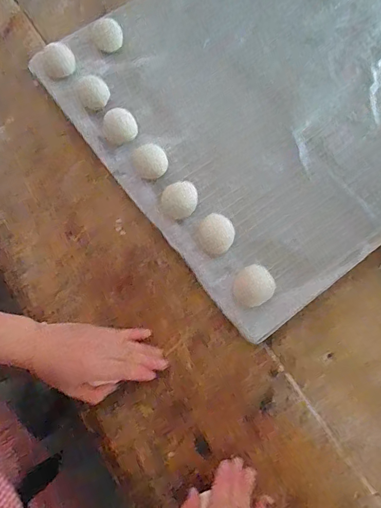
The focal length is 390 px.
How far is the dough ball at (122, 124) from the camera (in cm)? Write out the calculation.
Edges: (119, 107), (119, 145)
True size ≈ 5.1 cm
Size in the image = 145 − 107 = 38 px
Distance from the camera = focal length × true size ÷ size in the image = 390 × 5.1 ÷ 38 = 52.3 cm
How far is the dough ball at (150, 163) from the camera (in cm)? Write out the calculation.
Edges: (150, 143), (150, 180)
True size ≈ 4.8 cm
Size in the image = 180 − 143 = 37 px
Distance from the camera = focal length × true size ÷ size in the image = 390 × 4.8 ÷ 37 = 50.6 cm
